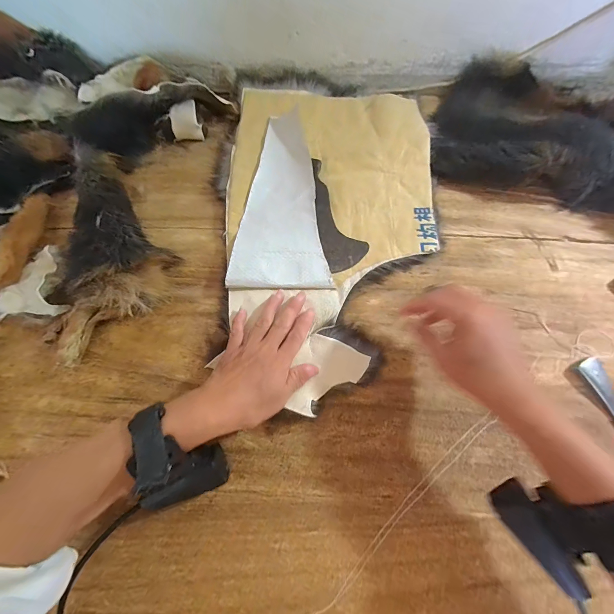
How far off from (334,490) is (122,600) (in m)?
0.203

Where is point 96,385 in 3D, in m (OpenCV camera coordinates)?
(-0.227, 0.085, 0.317)

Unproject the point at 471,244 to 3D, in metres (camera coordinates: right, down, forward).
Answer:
(0.213, -0.080, 0.382)

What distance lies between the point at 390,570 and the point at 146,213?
1.598 ft

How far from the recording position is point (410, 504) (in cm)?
28.0

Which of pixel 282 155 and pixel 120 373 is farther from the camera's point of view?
pixel 282 155

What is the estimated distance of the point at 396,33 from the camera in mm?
422

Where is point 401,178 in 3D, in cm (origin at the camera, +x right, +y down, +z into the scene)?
(12.8, -17.5, 39.9)

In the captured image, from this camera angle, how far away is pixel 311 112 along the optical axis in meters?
0.446

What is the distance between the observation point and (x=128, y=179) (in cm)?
41.2

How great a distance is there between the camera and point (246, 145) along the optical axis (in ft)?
1.399

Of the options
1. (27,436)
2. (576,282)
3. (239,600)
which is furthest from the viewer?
(576,282)

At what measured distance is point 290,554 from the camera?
26.6cm

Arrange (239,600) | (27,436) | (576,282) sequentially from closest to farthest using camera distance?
(239,600) → (27,436) → (576,282)

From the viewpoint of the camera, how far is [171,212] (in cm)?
40.8

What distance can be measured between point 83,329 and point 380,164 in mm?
420

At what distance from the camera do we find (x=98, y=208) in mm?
349

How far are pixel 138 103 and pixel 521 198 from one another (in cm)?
52.3

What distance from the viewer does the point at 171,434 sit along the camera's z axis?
228mm

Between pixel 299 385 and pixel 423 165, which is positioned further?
pixel 423 165

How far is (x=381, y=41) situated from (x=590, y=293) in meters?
0.445

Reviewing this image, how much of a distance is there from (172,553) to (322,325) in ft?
0.826

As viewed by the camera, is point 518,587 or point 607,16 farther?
point 607,16
